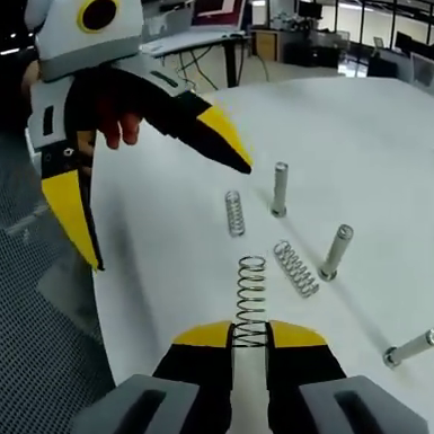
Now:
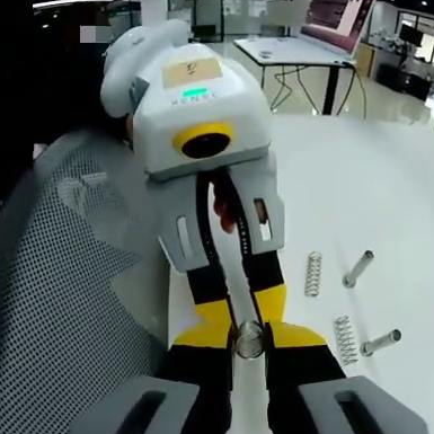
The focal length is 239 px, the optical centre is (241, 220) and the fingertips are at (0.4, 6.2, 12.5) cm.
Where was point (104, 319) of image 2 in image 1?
[35, 322]
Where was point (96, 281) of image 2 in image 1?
[21, 285]
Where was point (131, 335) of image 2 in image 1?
[68, 337]
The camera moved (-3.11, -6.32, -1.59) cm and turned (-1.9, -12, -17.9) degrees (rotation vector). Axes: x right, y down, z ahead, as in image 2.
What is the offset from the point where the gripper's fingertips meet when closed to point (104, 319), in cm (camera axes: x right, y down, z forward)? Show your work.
Same point in image 1: (35, 322)
Lens distortion: too large to triangulate
Depth ≈ 17.9 cm
Right of the camera ≈ -12.5 cm
Down from the camera ≈ 9.0 cm
From the fingertips = (right, down, depth) − fingertips = (-12.5, 9.0, 17.9) − (0.4, 6.2, 12.5) = (-12.9, 2.8, 5.4) cm
Is that point where the fingertips would close? no
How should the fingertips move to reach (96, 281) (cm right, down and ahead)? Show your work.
Same point in image 1: (21, 285)
Lens distortion: too large to triangulate
Depth ≈ 18.6 cm
Right of the camera ≈ -13.3 cm
Down from the camera ≈ 5.6 cm
From the fingertips = (right, down, depth) − fingertips = (-13.3, 5.6, 18.6) − (0.4, 6.2, 12.5) = (-13.7, -0.6, 6.1) cm
Is that point where the fingertips would close? no
